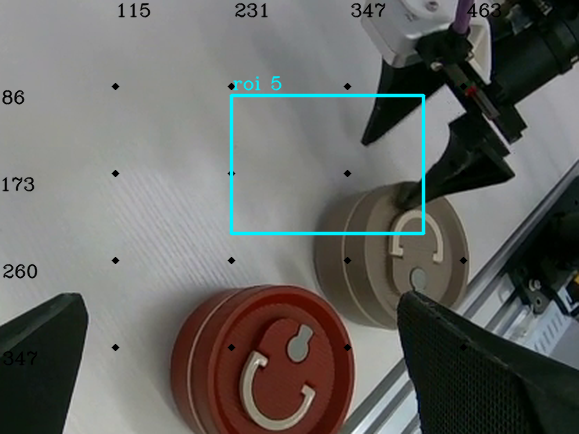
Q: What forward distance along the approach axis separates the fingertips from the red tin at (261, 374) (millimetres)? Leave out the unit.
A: 71
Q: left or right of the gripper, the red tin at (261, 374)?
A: right
